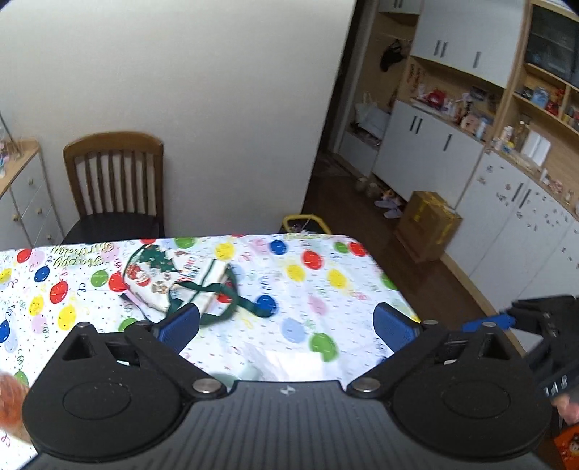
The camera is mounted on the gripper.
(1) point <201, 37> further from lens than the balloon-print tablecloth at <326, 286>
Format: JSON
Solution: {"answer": true}
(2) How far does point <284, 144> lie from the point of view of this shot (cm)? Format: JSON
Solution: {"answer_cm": 120.9}
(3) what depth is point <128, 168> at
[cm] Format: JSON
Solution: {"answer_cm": 95.7}
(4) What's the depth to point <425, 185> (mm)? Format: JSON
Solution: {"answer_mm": 2024}
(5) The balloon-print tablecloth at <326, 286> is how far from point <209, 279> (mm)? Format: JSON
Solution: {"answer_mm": 216}
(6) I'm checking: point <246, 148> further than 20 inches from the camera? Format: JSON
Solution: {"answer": true}
